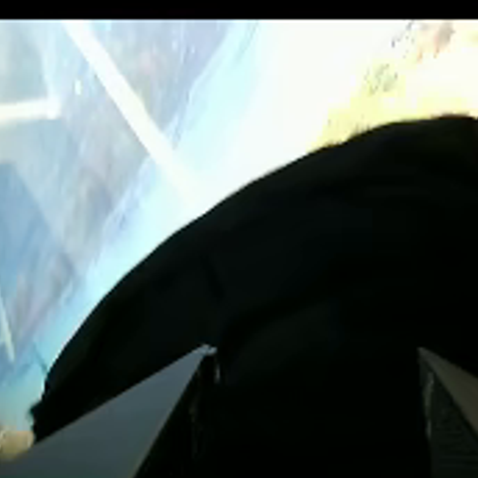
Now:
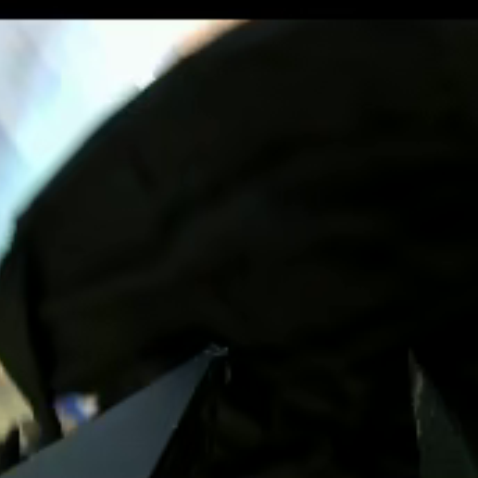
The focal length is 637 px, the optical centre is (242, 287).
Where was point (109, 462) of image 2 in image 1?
on the gripper
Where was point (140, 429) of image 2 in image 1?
on the gripper
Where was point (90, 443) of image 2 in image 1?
on the gripper
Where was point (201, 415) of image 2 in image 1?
on the gripper
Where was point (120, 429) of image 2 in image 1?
on the gripper
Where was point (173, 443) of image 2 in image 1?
on the gripper
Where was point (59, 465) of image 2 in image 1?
on the gripper
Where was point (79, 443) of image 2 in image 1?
on the gripper
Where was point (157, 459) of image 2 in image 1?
on the gripper
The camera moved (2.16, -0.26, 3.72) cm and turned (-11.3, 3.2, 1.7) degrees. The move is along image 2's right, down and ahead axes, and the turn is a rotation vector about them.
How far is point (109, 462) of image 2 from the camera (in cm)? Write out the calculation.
Match in image 1: it moves with the camera, so can't triangulate
Estimated depth ≈ 10.5 cm
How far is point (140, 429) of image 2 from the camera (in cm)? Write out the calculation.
Match in image 1: it moves with the camera, so can't triangulate
Estimated depth ≈ 11.7 cm
